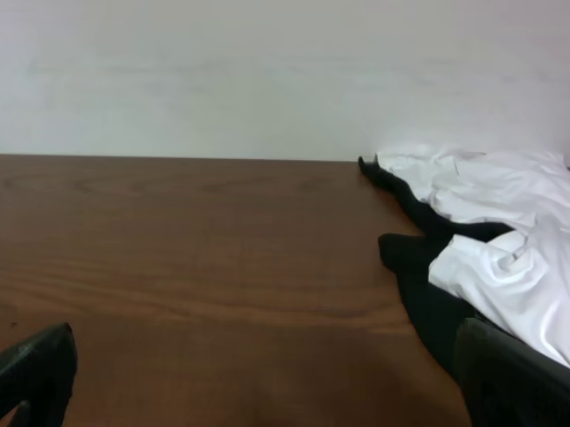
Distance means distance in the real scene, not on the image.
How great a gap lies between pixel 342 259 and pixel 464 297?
11.6cm

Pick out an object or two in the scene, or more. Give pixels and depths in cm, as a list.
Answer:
- black garment [430,299]: 34.6 cm
- white shirt [550,261]: 33.5 cm

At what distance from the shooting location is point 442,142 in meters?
0.595

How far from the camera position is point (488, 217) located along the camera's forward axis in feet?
1.379

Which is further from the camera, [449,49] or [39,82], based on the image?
[39,82]

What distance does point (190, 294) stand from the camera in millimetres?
351

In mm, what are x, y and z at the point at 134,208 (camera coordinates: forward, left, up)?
(484, 193, 7)

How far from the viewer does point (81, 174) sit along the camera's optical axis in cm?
56.6

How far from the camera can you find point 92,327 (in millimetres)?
313

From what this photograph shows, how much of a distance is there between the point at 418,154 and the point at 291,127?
199mm

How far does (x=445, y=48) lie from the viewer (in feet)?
1.727

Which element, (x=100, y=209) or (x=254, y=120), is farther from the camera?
(x=254, y=120)

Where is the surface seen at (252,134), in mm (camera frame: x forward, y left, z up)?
(602, 52, 124)

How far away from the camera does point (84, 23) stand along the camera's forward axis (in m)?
0.526

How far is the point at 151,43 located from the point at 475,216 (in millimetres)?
480

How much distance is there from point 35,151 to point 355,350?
626 millimetres

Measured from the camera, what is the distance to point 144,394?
0.264 m
